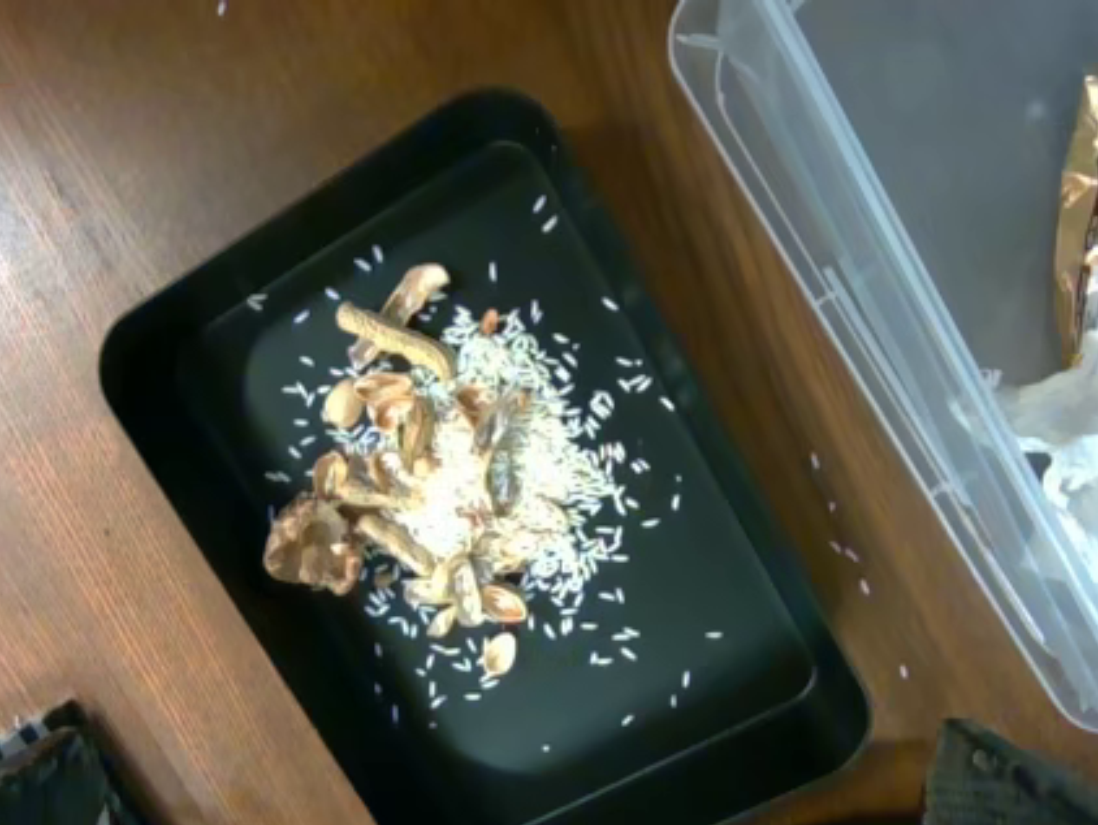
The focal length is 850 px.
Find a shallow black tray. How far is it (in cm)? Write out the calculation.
Location: (524, 792)
Edge pixels: (266, 648), (699, 404)
Apparent size = sqrt((699 - 266)^2 + (648 - 404)^2) = 497 px
Actual size: about 19.3 cm
Distance from the camera = focal length * actual size / apparent size = 850 * 19.3 / 497 = 33.0 cm
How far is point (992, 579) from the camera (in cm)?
32.6
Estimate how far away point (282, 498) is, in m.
0.349
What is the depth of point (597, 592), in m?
0.342
